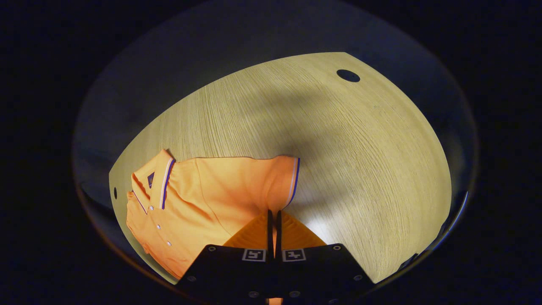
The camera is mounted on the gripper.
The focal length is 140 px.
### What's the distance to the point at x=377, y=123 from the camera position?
16.7 centimetres

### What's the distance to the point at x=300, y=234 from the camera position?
9.2 centimetres

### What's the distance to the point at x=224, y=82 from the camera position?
24.5 centimetres

